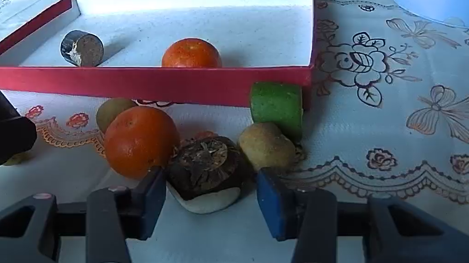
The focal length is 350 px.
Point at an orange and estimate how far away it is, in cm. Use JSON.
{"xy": [142, 138], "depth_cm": 17.7}
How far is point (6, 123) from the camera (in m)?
0.156
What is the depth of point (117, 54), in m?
0.329
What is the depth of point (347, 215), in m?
0.083
